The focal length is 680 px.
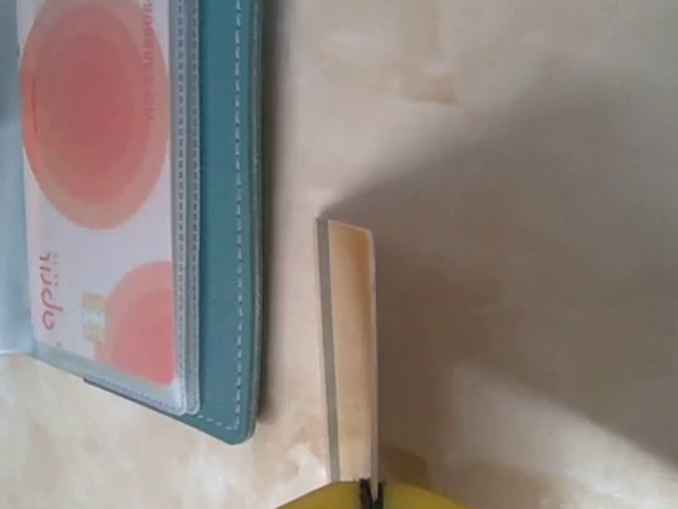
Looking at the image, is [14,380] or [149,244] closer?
[149,244]

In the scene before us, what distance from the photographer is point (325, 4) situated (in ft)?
0.41

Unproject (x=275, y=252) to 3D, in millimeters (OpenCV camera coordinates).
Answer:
(-13, 0, 140)

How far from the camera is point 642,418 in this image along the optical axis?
10.2 centimetres

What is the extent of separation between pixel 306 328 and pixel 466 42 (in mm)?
62

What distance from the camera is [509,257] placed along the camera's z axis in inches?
4.38

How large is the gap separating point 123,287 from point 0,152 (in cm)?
5.6

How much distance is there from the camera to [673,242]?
0.317 ft

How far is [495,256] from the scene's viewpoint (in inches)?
4.43

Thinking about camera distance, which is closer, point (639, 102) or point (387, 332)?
point (639, 102)

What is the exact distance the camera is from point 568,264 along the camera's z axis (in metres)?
0.11

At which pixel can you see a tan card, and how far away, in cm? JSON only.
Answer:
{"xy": [351, 342], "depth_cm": 12.9}

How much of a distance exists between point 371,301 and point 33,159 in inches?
3.69

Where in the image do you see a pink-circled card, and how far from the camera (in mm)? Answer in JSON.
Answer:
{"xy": [104, 187], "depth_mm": 149}

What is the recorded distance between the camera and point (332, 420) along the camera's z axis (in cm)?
13.5

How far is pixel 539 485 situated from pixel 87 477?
0.13m

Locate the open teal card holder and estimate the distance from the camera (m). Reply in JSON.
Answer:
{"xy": [233, 187], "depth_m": 0.131}

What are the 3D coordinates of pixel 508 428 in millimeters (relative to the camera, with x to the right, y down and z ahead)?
(29, 30, 115)

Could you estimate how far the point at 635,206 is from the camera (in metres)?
0.10

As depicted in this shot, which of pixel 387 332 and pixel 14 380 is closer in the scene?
pixel 387 332
